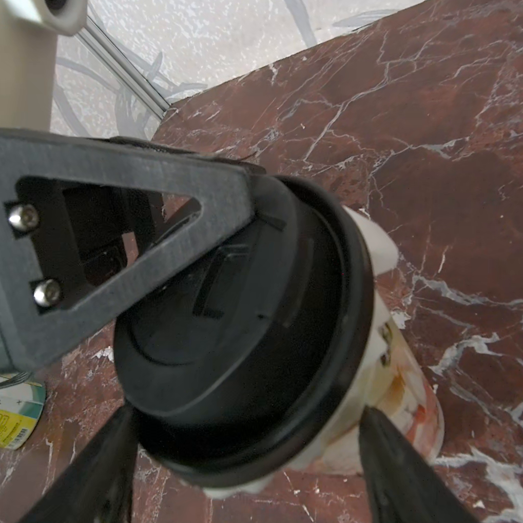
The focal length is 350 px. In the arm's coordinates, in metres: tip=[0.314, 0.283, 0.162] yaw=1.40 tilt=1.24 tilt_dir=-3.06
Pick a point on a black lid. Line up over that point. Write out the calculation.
Black lid: pixel (238, 348)
Spot straight below the gripper: (248, 421)
Gap right in the picture: about 0.013 m (measured in the arm's xy plane; from this camera angle, the point appears left of the landing spot)
Gap up in the picture: about 0.009 m
Picture right, in the arm's axes = (cos(yaw), sin(yaw)) = (cos(1.40), sin(1.40)) = (0.170, 0.985)
Picture up, in the arm's axes = (-sin(yaw), cos(yaw)) = (-0.985, 0.170)
Move = gap right * picture right + gap up * picture up = 0.013 * (0.170, 0.985) + 0.009 * (-0.985, 0.170) = (-0.007, 0.014) m
Target = tip + move = (0.314, 0.283) + (-0.007, 0.014) = (0.307, 0.297) m
Length of the move = sqrt((-0.007)^2 + 0.014^2) = 0.016 m
Lined up before the move (within 0.02 m)? 0.016 < 0.02, so yes
